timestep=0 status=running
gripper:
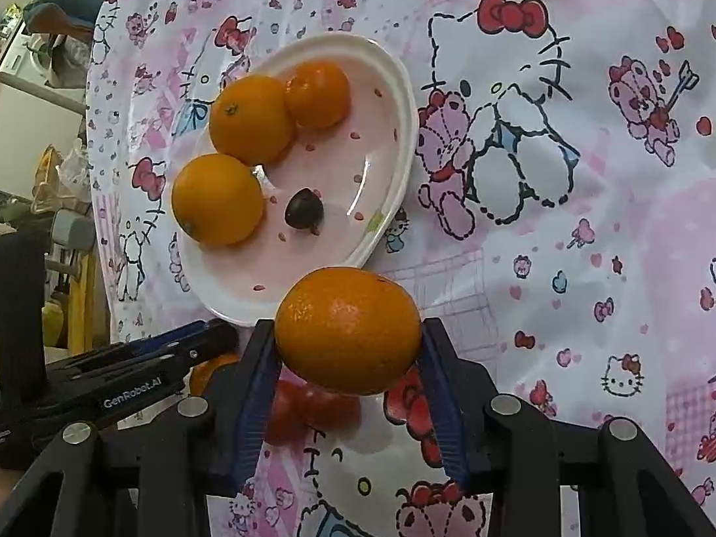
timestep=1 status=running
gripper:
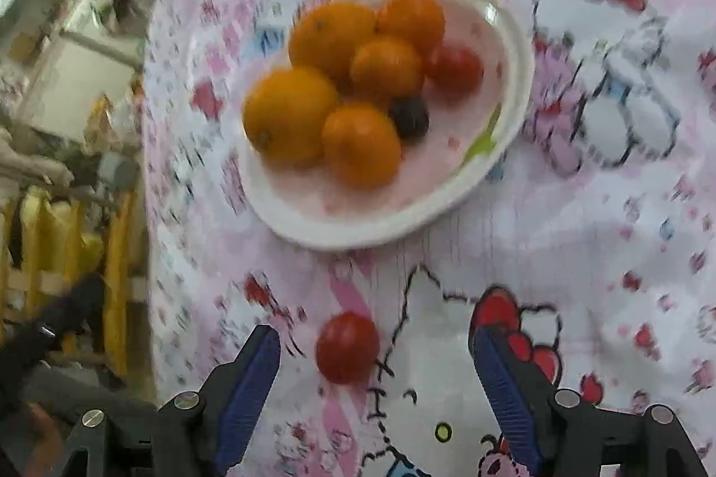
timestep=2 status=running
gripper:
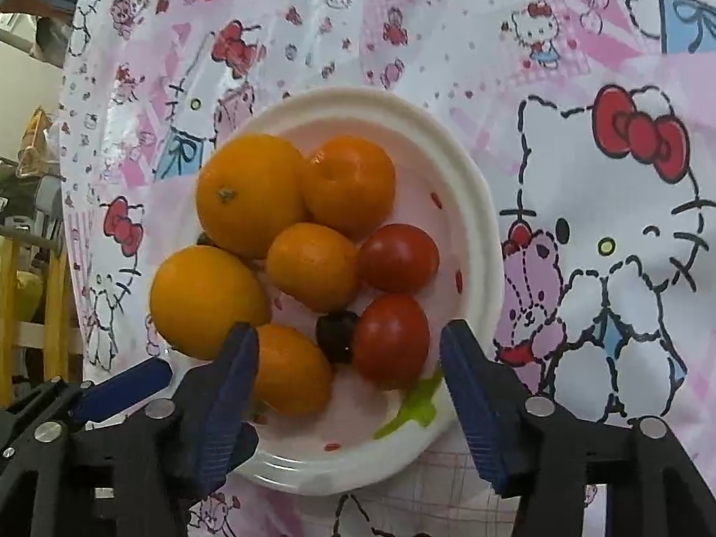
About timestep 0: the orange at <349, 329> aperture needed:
0.04 m
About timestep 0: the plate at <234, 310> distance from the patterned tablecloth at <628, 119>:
0.23 m
